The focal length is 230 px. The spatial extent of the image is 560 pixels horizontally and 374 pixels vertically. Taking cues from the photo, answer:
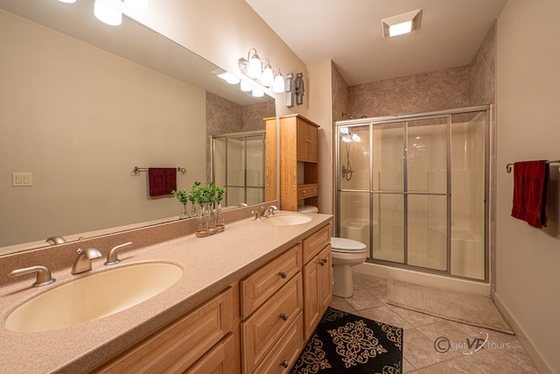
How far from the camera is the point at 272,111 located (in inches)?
84.2

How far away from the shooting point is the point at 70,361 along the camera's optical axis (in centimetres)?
42

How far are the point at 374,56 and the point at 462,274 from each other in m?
2.57

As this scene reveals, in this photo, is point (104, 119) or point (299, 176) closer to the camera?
point (104, 119)

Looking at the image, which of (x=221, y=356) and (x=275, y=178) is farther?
(x=275, y=178)

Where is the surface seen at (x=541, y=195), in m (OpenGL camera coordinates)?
(1.44, -0.05, -1.26)

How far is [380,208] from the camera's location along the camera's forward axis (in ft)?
9.39

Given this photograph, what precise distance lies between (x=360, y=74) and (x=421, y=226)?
2137 millimetres

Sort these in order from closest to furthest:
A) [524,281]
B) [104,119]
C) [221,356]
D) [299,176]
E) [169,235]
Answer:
[221,356]
[104,119]
[169,235]
[524,281]
[299,176]

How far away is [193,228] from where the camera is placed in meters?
1.35

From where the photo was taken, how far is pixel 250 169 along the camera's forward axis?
1.89 metres

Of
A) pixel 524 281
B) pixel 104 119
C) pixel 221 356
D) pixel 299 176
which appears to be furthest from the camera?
pixel 299 176

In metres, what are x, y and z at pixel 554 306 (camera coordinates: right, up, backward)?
(1.47, -0.64, -1.23)

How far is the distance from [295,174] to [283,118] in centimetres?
56

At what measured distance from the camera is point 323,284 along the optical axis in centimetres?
171

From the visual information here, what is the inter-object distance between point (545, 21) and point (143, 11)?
220cm

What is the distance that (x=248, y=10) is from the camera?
6.24 ft

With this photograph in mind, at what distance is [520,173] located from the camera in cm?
146

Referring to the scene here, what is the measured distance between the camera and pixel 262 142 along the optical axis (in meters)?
2.03

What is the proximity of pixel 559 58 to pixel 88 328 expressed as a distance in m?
2.22

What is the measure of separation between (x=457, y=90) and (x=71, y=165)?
3.92 meters

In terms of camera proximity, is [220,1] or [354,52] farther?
[354,52]

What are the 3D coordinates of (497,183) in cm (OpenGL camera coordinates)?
(192, 3, -202)
